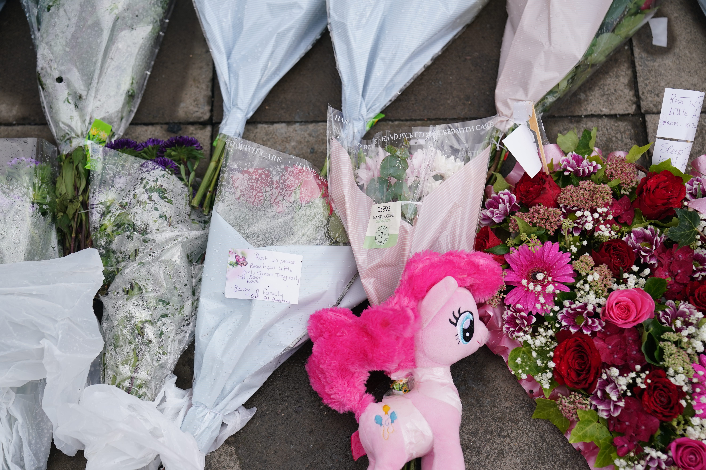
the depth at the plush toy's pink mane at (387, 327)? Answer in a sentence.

The plush toy's pink mane at (387, 327) has a depth from the camera of 80.1 cm.

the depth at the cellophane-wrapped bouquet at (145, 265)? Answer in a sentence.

The cellophane-wrapped bouquet at (145, 265) has a depth from the camera of 88.4 cm.

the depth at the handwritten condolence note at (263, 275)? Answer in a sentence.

The handwritten condolence note at (263, 275) has a depth from the camera of 87.8 cm.

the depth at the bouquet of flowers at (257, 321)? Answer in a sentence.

The bouquet of flowers at (257, 321) has a depth from the camera of 87.0 cm.

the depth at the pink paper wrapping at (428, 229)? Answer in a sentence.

The pink paper wrapping at (428, 229) has a depth from the camera of 87.8 cm.

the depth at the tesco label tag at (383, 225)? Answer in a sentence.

The tesco label tag at (383, 225) has a depth from the camera of 85.8 cm.

